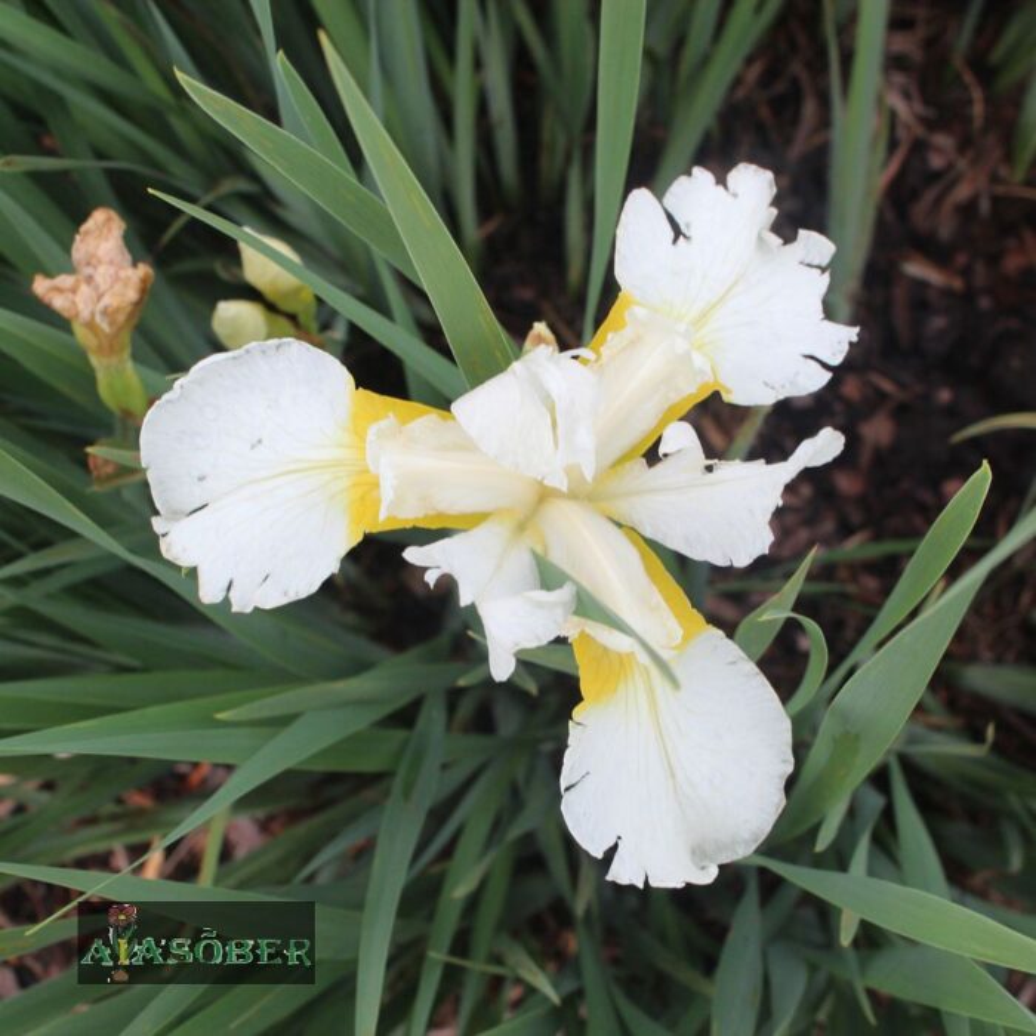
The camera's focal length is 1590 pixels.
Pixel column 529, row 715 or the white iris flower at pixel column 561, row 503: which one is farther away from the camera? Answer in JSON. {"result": "pixel column 529, row 715"}
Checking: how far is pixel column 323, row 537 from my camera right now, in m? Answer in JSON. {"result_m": 0.265}
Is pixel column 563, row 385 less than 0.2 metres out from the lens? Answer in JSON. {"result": false}
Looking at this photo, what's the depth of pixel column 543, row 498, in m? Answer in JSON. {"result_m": 0.274}
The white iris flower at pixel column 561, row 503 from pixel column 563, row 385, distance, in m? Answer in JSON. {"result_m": 0.024}
